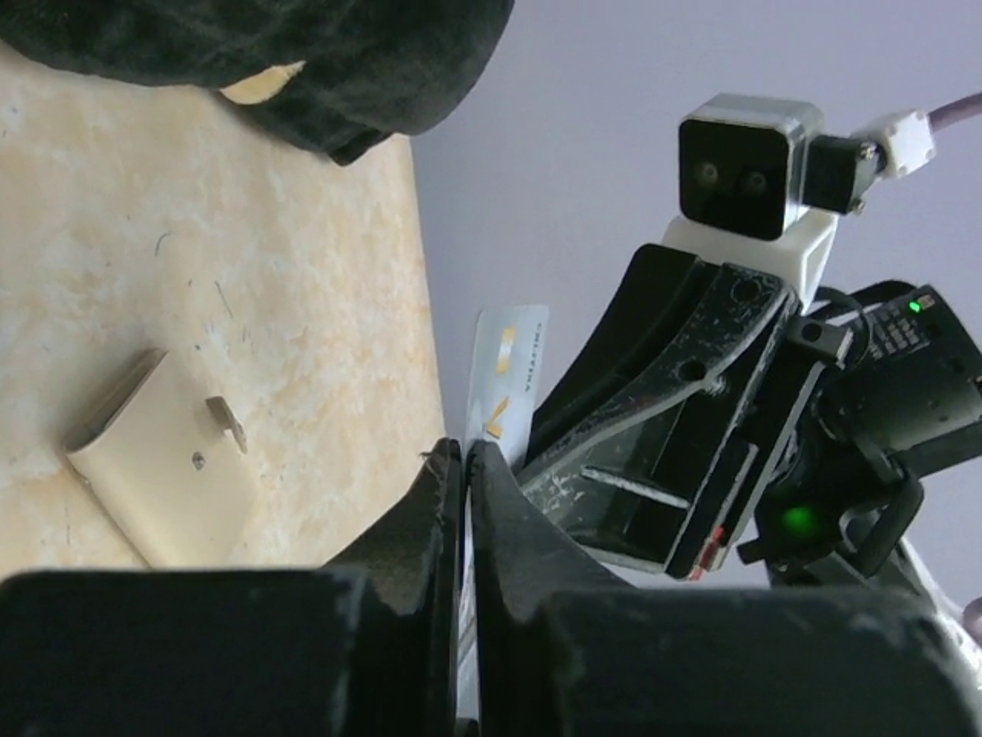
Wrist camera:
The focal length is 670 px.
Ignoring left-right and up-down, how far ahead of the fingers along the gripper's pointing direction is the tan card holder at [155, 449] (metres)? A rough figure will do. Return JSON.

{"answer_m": 0.09}

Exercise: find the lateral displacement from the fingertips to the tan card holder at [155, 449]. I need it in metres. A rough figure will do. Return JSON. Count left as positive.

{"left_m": 0.14}

